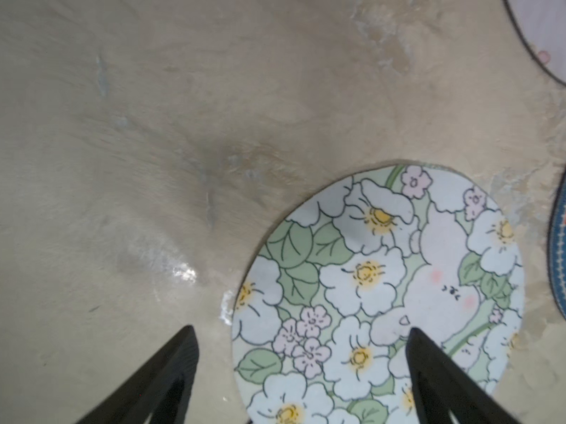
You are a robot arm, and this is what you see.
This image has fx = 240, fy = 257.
Which way should the end effector shift to line up with the flower coaster at 376,279, left or right?
Answer:
right
how far do the fingers have to go forward to get to the flower coaster at 376,279
Use centimeters. Just the number.
Answer:
3.5
